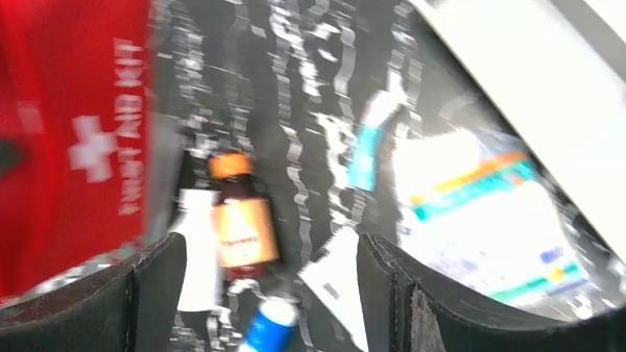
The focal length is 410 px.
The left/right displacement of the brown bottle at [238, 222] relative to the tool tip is 32mm to the left.
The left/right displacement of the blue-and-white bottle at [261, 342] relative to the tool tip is 16mm to the left.
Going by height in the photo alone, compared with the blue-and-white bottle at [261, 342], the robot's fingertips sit higher.
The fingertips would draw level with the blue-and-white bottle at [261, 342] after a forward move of 31mm.
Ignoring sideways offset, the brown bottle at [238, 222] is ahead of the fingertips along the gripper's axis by 104mm.
